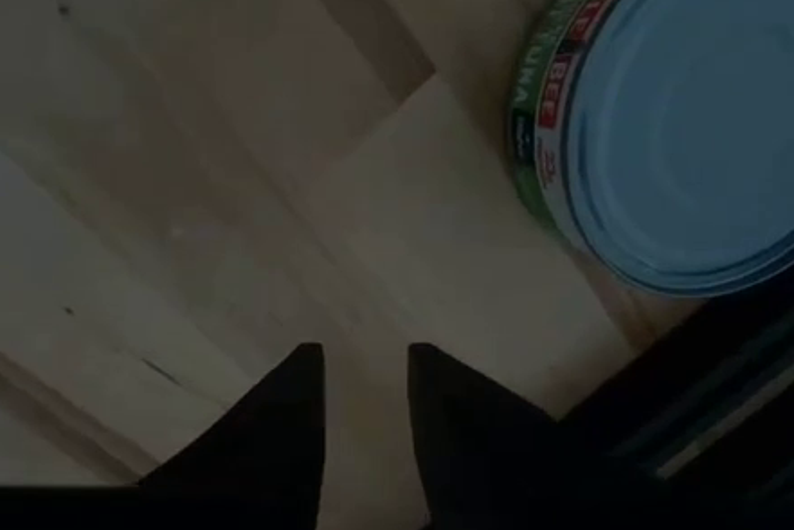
Which way and how far, on each of its three axes, should the hand travel to reach the black frame rail at (744, 390) (centimetres)? Just the number. Count right and down and forward as positive.
+11.5, +3.8, +5.1
